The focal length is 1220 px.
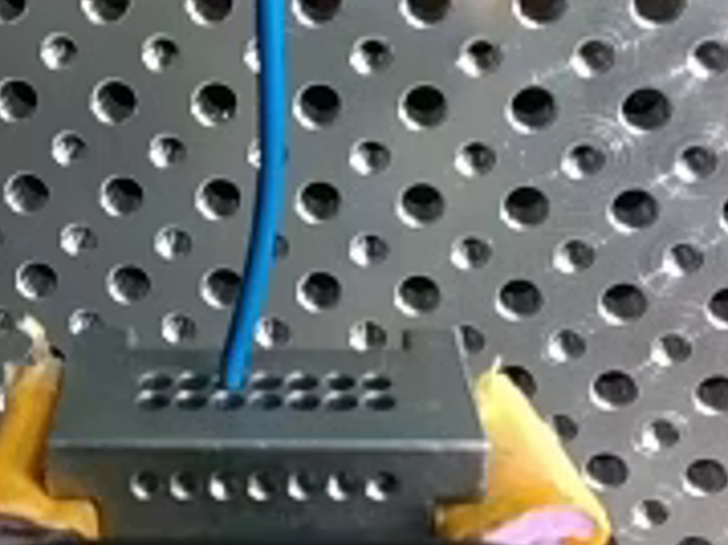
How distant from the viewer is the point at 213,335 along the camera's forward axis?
0.259m

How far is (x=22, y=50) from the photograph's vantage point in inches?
9.12

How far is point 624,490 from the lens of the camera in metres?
0.270

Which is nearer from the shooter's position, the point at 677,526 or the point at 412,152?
the point at 412,152

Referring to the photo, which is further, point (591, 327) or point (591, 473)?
point (591, 473)

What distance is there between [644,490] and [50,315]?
132mm

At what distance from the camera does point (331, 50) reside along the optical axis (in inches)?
9.03

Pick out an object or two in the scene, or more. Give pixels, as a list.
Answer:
- blue cable (266, 22)
- connector (266, 429)

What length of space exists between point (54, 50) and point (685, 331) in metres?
0.137

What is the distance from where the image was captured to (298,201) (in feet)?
0.801

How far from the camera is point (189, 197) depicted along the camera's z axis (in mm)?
244

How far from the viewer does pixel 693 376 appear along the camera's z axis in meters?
0.256

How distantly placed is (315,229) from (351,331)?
0.081ft

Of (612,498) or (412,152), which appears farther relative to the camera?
(612,498)

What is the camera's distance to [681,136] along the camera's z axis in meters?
0.234

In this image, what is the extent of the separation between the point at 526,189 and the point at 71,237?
9.4 centimetres

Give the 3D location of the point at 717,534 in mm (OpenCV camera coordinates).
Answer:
(75, 56, 273)

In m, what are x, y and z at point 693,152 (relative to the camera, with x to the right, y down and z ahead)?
(0.062, -0.023, 0.238)
